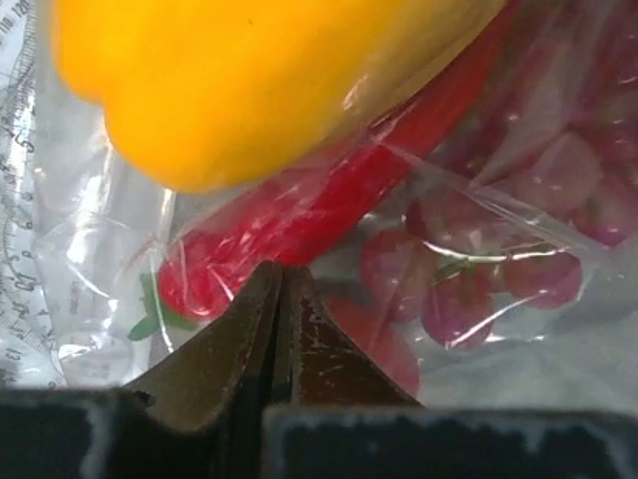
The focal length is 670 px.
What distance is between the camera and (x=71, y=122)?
177mm

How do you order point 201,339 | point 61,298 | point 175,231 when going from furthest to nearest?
point 61,298 → point 175,231 → point 201,339

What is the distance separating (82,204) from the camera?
0.19 meters

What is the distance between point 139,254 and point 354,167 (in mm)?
85

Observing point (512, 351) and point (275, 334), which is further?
point (512, 351)

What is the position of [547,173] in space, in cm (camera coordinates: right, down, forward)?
(5.7, -1.7, 16.7)

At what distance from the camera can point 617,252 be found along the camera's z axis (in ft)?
0.62

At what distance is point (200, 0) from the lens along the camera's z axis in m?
0.10

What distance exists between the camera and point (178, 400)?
75mm

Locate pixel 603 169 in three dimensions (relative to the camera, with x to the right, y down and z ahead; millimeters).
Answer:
(72, -18, 168)

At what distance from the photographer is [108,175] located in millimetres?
184

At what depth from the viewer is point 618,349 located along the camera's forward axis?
21.1 centimetres

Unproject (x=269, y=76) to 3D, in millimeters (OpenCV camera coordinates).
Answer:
(-8, -27, 107)

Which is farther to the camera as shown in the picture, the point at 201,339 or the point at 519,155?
the point at 519,155

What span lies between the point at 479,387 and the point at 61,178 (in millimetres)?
145

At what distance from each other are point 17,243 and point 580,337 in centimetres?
17.3

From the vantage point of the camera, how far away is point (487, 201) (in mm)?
169

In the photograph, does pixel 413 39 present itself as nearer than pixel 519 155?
Yes

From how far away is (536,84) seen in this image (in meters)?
0.16

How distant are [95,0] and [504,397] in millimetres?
176

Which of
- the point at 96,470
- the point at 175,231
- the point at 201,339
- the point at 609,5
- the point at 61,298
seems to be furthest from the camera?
the point at 61,298

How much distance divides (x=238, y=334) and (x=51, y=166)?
0.11 meters

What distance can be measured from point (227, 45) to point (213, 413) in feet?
0.20
